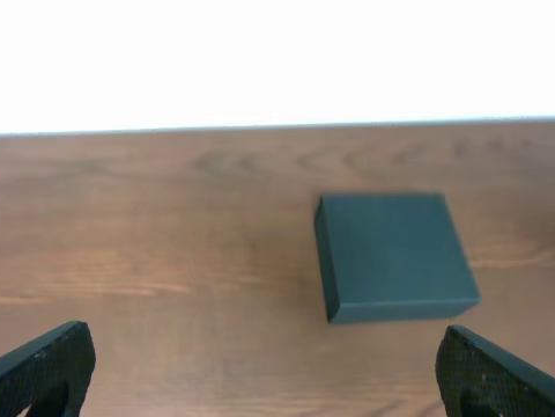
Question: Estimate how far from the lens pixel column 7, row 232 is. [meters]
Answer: 0.60m

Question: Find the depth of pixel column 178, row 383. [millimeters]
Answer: 507mm

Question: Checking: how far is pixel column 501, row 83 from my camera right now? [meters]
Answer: 0.79m

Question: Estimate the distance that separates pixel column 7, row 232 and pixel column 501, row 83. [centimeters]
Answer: 97cm

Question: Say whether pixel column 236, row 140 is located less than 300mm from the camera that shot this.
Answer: no

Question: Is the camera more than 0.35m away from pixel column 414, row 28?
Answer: yes

